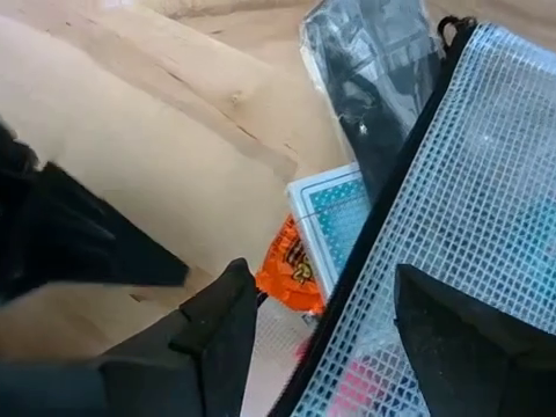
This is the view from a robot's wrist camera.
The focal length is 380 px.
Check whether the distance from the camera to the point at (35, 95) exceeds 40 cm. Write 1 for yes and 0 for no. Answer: 0
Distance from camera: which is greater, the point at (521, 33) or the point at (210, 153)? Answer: the point at (210, 153)
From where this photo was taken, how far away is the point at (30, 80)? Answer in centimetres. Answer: 29.1 cm
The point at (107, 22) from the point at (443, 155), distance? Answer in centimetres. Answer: 25.3 cm
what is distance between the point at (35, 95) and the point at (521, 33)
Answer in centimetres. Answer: 32.9 cm
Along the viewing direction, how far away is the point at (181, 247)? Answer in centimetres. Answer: 25.7 cm
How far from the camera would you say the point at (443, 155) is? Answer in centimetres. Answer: 13.7 cm
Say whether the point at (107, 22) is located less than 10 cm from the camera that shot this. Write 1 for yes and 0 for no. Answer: 0
